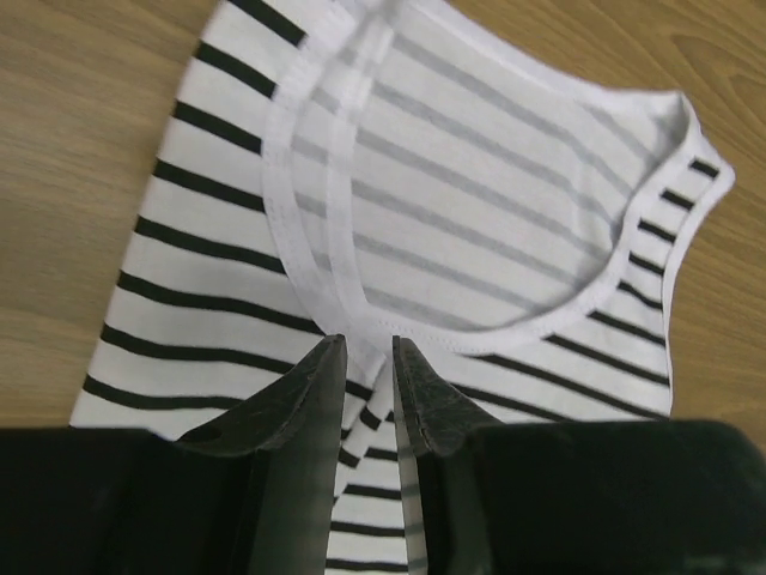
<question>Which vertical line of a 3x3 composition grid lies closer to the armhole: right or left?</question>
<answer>right</answer>
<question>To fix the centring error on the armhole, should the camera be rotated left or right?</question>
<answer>right</answer>
